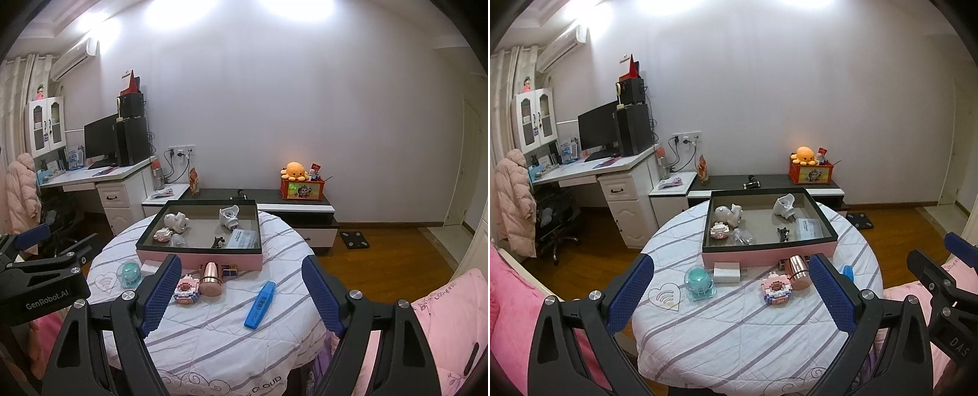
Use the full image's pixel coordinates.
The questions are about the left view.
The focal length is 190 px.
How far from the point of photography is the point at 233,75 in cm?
121.5

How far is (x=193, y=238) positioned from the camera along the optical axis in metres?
0.487

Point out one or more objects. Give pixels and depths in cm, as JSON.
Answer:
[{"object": "shallow pink-sided tray", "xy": [198, 256], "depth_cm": 37.2}, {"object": "round table", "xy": [214, 329], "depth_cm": 25.9}, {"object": "small brick-built model", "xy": [162, 234], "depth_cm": 45.3}, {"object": "white plug adapter", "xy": [229, 217], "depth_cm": 51.5}, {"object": "white animal figurine", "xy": [176, 221], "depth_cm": 48.8}, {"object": "black clip", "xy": [218, 242], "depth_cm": 44.8}]

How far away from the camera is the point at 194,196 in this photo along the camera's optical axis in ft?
4.845

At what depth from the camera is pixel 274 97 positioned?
1.280 meters

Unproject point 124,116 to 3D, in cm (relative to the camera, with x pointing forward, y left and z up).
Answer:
(113.0, 90.2, 71.3)

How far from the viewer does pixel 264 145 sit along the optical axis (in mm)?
1470

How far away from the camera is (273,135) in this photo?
1424 mm

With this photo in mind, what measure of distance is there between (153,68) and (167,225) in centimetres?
155.5

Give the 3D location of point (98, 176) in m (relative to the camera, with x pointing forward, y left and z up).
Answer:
(1.099, 1.065, 0.240)

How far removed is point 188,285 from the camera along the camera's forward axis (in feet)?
1.069

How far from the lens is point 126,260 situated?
395mm

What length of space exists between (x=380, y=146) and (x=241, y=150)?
131.9 cm

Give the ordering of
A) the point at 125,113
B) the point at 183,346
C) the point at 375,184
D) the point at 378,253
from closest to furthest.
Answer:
the point at 183,346 → the point at 125,113 → the point at 378,253 → the point at 375,184

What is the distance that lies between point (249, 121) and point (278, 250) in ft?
4.052

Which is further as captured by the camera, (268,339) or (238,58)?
(238,58)

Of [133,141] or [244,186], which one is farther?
[244,186]

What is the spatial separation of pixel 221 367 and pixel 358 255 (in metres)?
1.572
